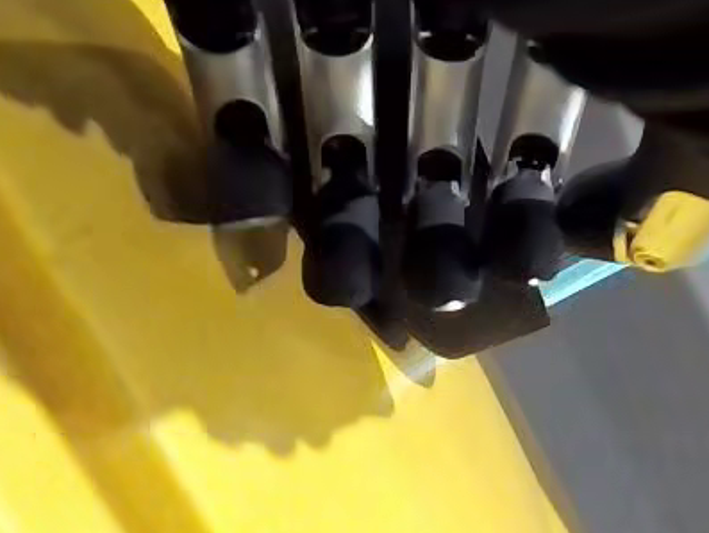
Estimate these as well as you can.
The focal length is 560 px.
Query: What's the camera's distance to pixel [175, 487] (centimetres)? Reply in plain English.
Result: Seen from the camera, pixel [175, 487] lies at a depth of 6.0 cm.
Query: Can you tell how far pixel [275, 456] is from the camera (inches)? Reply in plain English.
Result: Along the camera's viewing axis, pixel [275, 456] is 3.1 in out.
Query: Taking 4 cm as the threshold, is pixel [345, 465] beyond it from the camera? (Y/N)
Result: Y
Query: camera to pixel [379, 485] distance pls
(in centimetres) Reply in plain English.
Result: The depth of pixel [379, 485] is 10.2 cm.
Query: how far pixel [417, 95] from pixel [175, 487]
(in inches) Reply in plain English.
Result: Measured point to point, pixel [417, 95] and pixel [175, 487] are 2.5 in apart.
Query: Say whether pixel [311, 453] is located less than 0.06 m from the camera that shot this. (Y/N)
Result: N
